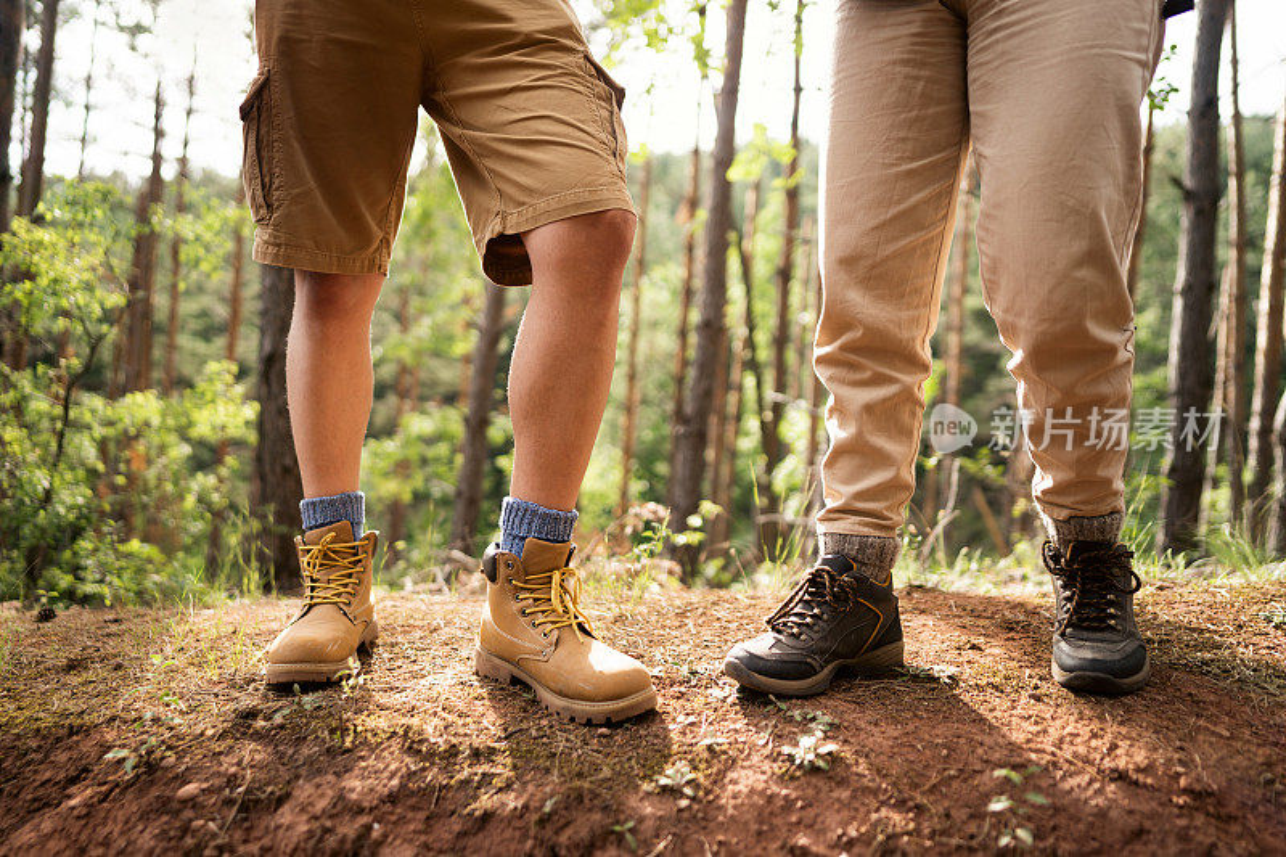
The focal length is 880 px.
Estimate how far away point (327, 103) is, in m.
0.94
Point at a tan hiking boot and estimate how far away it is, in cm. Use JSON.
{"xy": [553, 639], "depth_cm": 89.6}
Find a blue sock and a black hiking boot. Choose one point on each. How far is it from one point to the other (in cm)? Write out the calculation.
Blue sock: at (532, 524), depth ≈ 91.4 cm
Black hiking boot: at (822, 634), depth ≈ 92.8 cm
Gap in the image plane ≈ 32.5 cm
Depth gap = 92.8 - 91.4 = 1.4 cm
Straight-line distance = √(gap in the image plane² + depth gap²) = √(32.5² + 1.4²) = 32.5 cm
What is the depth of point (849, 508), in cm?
96.6
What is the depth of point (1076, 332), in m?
0.91
